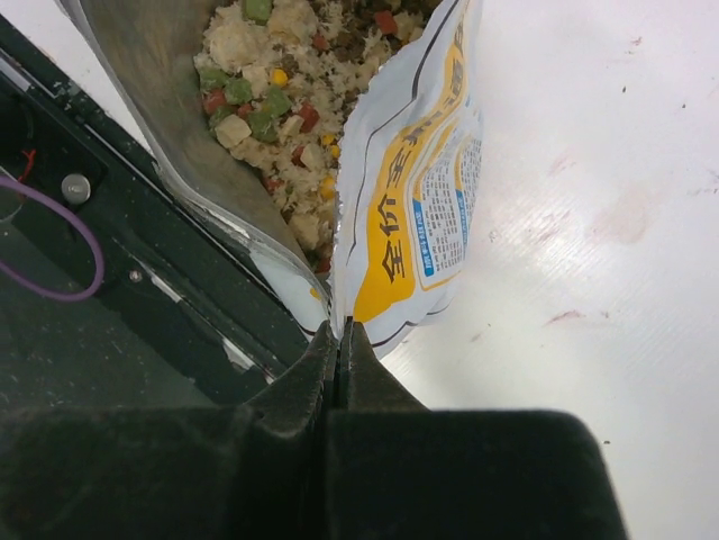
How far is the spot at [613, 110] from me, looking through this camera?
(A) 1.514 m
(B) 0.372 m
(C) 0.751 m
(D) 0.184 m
(B)
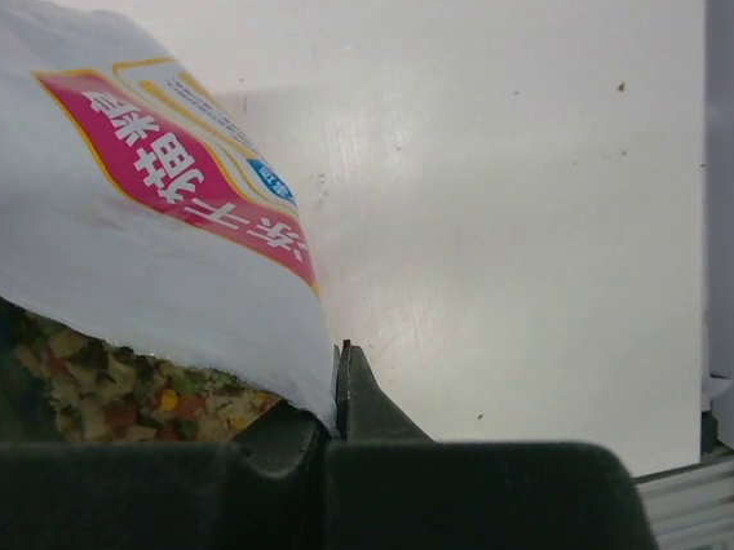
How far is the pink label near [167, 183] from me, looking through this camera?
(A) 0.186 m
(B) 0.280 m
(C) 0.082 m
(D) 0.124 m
(D)
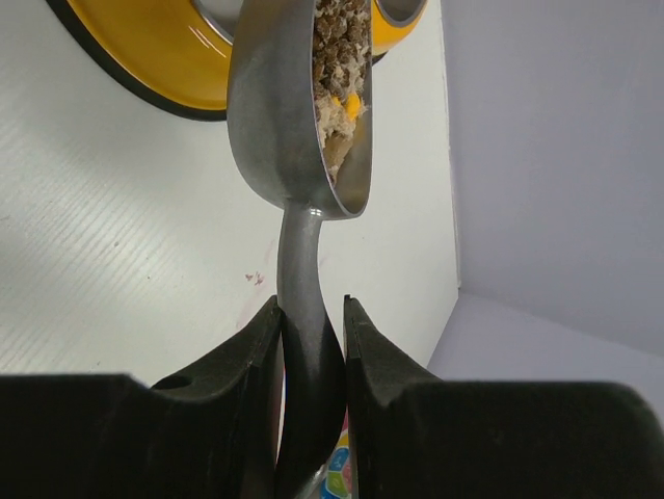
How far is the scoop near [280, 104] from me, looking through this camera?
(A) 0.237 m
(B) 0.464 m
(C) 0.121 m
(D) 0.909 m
(C)
